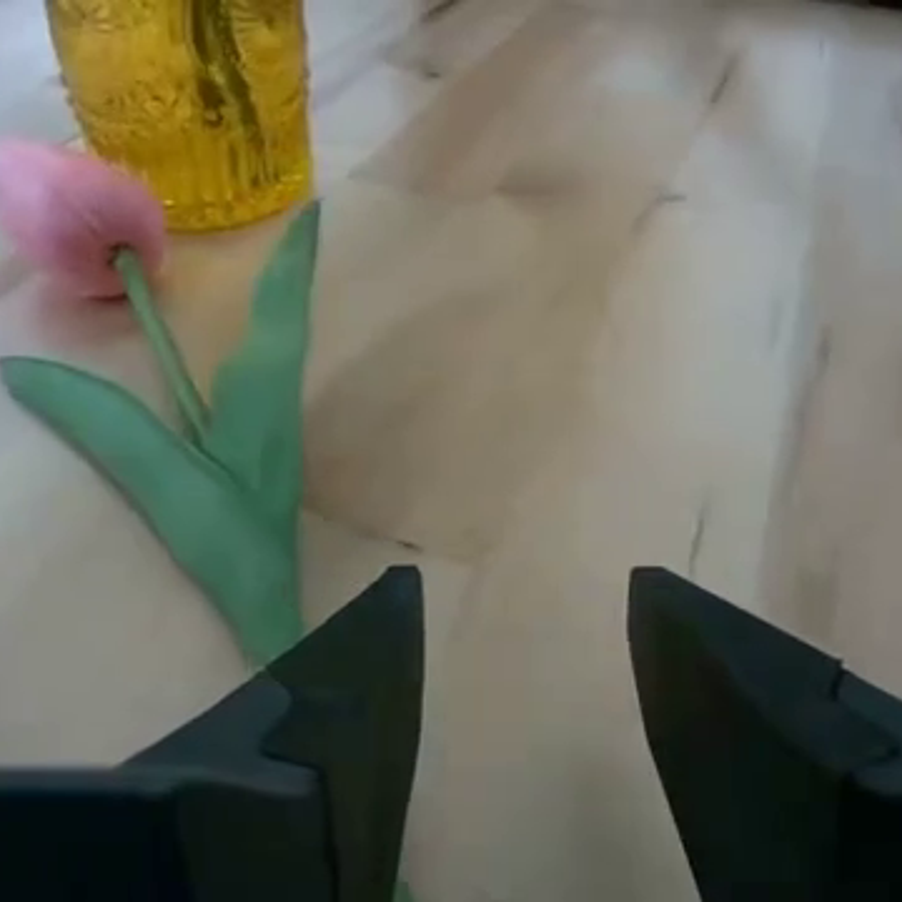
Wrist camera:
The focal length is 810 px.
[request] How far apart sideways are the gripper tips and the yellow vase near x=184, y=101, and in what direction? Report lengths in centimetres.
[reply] 8 cm to the left
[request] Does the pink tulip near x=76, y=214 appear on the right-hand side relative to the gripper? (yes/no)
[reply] no
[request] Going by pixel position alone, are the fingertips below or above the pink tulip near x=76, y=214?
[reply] below
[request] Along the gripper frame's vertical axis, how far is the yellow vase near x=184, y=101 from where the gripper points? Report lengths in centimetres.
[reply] 7 cm up
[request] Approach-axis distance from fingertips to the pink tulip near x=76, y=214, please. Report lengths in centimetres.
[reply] 9 cm
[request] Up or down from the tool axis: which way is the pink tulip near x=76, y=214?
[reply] up
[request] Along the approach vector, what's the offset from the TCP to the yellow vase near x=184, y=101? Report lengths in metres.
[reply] 0.12 m
